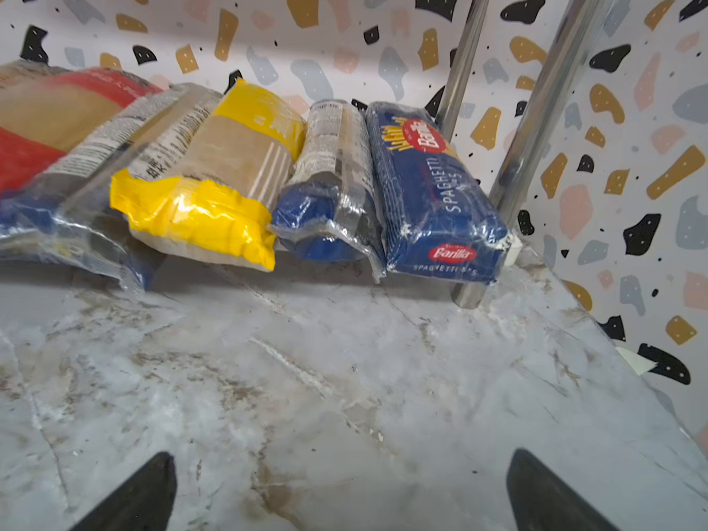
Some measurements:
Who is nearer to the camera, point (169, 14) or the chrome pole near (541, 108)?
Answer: chrome pole near (541, 108)
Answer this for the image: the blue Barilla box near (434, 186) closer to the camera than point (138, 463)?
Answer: no
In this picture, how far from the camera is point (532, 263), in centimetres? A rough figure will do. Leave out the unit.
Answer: 37
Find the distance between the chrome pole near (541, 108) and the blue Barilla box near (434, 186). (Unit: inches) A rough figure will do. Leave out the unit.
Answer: 3
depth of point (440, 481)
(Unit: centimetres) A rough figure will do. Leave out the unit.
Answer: 18
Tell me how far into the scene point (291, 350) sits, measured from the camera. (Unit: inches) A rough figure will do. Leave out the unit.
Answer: 9
